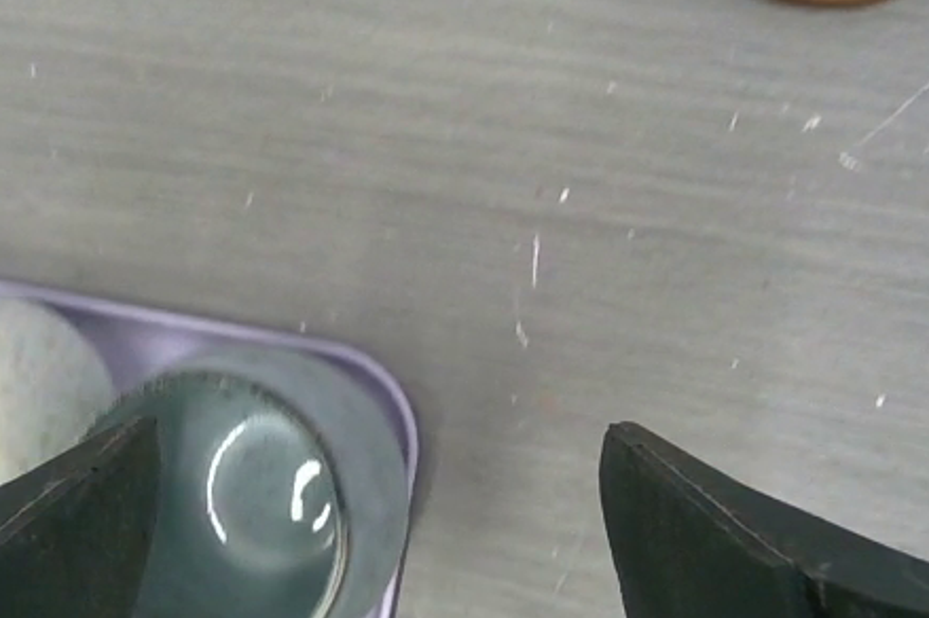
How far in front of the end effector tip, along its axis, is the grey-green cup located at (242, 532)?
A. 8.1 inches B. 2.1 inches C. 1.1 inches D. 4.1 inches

B

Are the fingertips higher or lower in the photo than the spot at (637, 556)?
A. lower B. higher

B

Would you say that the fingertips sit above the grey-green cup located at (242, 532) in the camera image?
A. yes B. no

A

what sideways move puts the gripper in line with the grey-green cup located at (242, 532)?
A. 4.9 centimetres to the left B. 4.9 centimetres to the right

A

